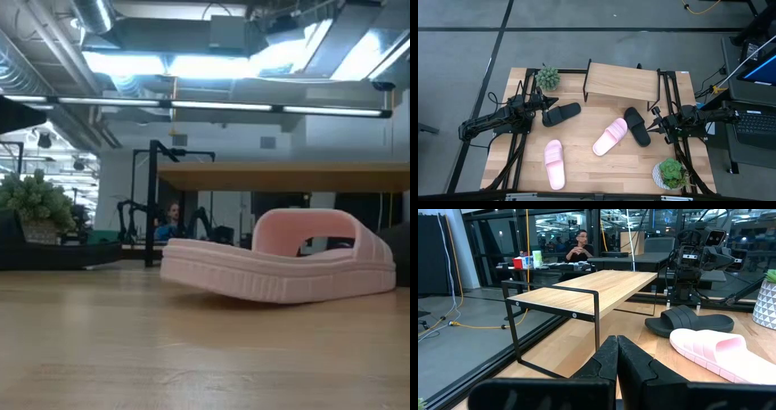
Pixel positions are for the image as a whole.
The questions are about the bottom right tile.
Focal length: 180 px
[request] can u tell if the pink slide at column 723, row 350 is left or right of gripper
[reply] right
[request] How far from the camera would you say the pink slide at column 723, row 350 is? (Unit: centimeters) No need to be exact. Just the number.
[reply] 35
[request] What's the gripper-frame vertical offset between the gripper's line and the pink slide at column 723, row 350? (Unit: centimeters) No need to be exact. Just the number. Use signs: + is down.
[reply] +14
[request] How far forward along the gripper's axis does the black slide at column 688, row 320 sit relative to the gripper's fingertips? (Unit: centimeters) No need to be exact. Just the number.
[reply] 33
[request] What is the lateral distance, with direction, from the gripper tips to the black slide at column 688, row 320? (Unit: centimeters) No need to be exact. Just the number. Use signs: + is right.
[reply] +22
